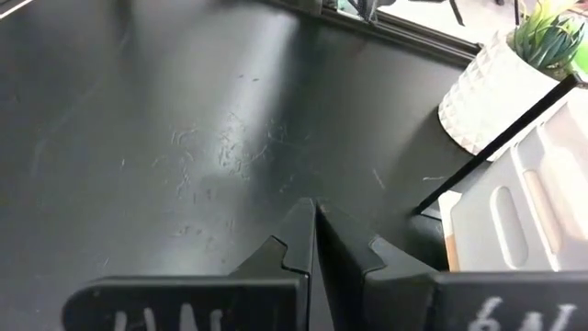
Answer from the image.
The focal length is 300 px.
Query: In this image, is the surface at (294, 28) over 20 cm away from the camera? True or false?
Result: true
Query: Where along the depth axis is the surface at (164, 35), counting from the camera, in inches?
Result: approx. 15.6 in
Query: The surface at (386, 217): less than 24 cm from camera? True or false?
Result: false
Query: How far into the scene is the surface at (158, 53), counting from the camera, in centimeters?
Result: approx. 37.1 cm
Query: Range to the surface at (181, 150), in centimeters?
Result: approx. 29.5 cm
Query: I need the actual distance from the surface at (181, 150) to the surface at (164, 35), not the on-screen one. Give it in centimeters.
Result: approx. 19.7 cm
